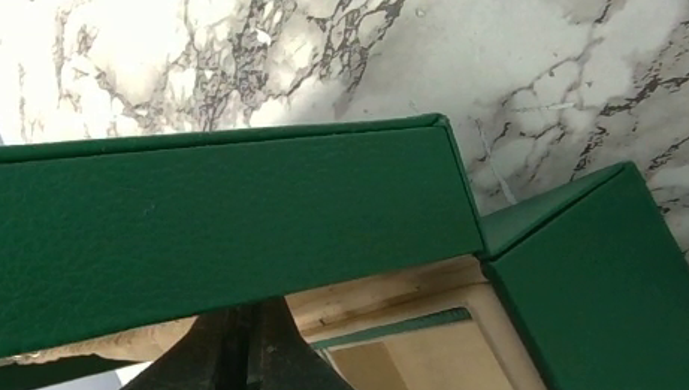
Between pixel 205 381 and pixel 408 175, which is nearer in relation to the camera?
pixel 205 381

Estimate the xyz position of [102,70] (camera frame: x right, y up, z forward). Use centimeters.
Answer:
(-14.4, 7.4, 37.4)

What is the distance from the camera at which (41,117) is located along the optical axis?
1.631ft

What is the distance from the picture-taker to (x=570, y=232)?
0.457ft

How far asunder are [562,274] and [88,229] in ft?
0.302

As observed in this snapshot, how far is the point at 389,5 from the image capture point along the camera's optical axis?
0.655 feet

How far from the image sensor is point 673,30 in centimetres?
14.7

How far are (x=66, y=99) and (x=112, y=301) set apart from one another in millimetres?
393

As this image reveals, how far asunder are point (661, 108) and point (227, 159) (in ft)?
0.341

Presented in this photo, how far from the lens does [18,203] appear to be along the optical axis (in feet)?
0.283

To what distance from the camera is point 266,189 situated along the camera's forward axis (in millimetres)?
107

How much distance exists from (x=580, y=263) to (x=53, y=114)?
17.20 inches

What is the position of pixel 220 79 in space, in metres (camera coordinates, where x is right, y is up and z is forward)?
(-0.055, 0.051, 0.284)

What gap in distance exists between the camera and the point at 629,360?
0.453 feet

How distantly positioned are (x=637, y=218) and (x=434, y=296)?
0.182 feet

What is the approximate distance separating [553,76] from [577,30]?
1.3cm

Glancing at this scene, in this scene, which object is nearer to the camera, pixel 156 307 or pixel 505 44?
pixel 156 307

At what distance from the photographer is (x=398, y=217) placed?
0.392 feet

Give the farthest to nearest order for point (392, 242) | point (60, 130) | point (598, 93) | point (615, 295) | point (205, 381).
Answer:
point (60, 130)
point (598, 93)
point (615, 295)
point (392, 242)
point (205, 381)

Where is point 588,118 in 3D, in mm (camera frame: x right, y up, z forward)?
(60, 19, 168)

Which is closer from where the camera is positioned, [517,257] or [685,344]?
[517,257]

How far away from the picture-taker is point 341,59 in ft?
0.733

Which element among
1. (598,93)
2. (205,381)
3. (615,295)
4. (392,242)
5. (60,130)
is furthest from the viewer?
(60,130)
